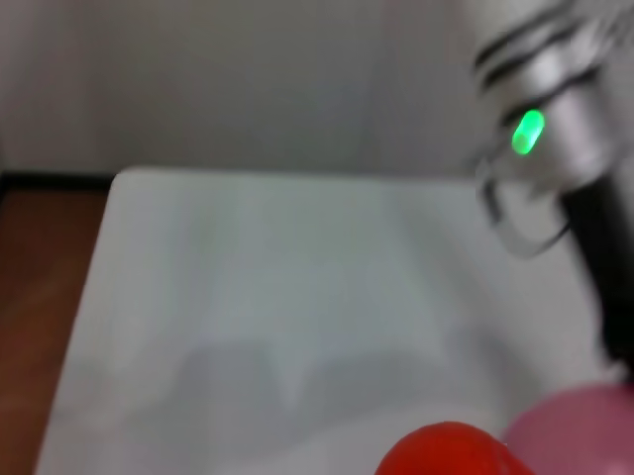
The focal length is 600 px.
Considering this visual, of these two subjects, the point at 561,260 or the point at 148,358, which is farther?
the point at 561,260

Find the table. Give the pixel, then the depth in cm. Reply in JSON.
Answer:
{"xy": [90, 327], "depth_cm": 55.5}

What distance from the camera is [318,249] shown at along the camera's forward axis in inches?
27.37

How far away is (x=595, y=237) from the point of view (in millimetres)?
422

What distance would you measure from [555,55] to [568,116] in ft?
0.129

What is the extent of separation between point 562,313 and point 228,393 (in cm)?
37.9

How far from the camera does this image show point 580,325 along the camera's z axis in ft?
2.157

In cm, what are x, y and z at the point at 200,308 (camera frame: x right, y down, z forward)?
(-12.2, 6.9, 59.4)

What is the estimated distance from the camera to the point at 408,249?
0.721m

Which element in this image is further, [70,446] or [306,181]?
[306,181]

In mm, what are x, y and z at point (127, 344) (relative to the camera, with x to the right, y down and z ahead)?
(-177, 96, 545)

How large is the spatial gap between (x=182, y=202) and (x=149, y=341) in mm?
224

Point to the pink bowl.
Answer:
[584, 434]

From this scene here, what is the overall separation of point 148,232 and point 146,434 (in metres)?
0.261

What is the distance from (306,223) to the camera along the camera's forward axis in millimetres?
731

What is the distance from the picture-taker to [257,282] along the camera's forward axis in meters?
0.635

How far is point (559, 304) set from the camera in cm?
68.0

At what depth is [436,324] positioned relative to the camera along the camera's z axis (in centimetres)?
62.8
